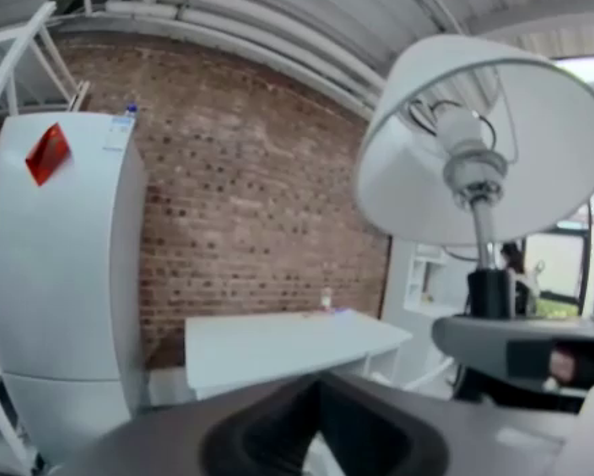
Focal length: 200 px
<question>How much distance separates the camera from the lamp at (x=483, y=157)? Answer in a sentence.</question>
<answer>From the look of it, the lamp at (x=483, y=157) is 0.12 metres from the camera.</answer>
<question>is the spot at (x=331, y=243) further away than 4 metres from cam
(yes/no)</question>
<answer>no</answer>
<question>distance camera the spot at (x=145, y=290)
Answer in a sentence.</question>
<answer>Measured from the camera, the spot at (x=145, y=290) is 1.00 metres away.</answer>
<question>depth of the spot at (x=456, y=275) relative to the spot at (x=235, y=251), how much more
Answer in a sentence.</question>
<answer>The depth gap between the spot at (x=235, y=251) and the farther spot at (x=456, y=275) is 0.79 metres.</answer>
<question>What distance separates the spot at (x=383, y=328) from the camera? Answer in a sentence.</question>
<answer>The spot at (x=383, y=328) lies at roughly 1.16 metres from the camera.</answer>
